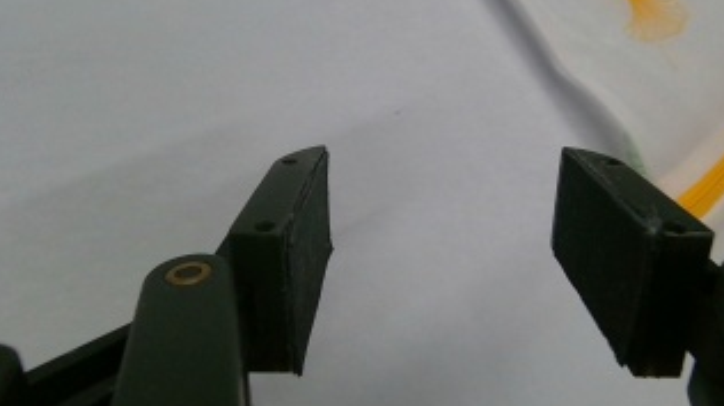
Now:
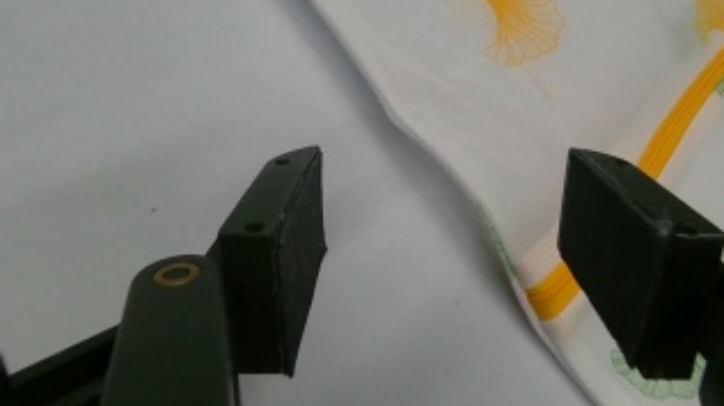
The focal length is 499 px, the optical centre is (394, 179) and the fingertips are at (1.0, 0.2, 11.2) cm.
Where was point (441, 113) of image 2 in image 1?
[593, 70]
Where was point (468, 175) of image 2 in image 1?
[617, 116]
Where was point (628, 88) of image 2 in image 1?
out of view
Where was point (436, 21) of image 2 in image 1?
[585, 5]
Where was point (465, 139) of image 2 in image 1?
[612, 91]
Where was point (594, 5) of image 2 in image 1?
[712, 3]
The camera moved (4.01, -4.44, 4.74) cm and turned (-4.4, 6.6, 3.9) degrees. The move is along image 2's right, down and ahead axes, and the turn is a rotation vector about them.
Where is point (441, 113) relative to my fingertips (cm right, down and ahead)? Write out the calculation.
Match in image 1: (593, 70)
Lens distortion: small
With the camera's turn undone = (593, 70) rotated by (4.4, -6.6, -3.9) degrees = (523, 23)
Shift in y = 23 - 113 = -90 px
Pixels from centre = 23 - 179 = -156 px
Depth = (focal length · move down - pixels from centre · move ahead) / shift = (499 · (-4.44) - (-156) · 4.74) / (-90) = (-2215.56 - (-739.44)) / (-90) = -1476.12 / (-90) = 16.4 cm
Right of the camera = (x - centre x) · depth / focal length = (441 - 394) · 16.4 / 499 = 1.5 cm
Down from the camera = (y - centre y) · depth / focal length = (113 - 179) · 16.4 / 499 = -2.2 cm
Offset = (right, down, depth) - fingertips = (1.5, -2.2, 16.4) - (1.0, 0.2, 11.2) = (0.5, -2.4, 5.2) cm
Between the fingers? no
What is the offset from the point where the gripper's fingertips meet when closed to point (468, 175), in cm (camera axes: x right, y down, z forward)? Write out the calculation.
Match in image 1: (617, 116)
Lens distortion: small
With the camera's turn undone = (617, 116) rotated by (4.4, -6.6, -3.9) degrees = (548, 67)
Shift in y = 67 - 175 = -108 px
Pixels from centre = 67 - 179 = -112 px
Depth = (focal length · move down - pixels from centre · move ahead) / shift = (499 · (-4.44) - (-112) · 4.74) / (-108) = (-2215.56 - (-530.88)) / (-108) = -1684.68 / (-108) = 15.6 cm
Right of the camera = (x - centre x) · depth / focal length = (468 - 394) · 15.6 / 499 = 2.3 cm
Down from the camera = (y - centre y) · depth / focal length = (175 - 179) · 15.6 / 499 = -0.1 cm
Offset = (right, down, depth) - fingertips = (2.3, -0.1, 15.6) - (1.0, 0.2, 11.2) = (1.3, -0.3, 4.4) cm
Between the fingers? no
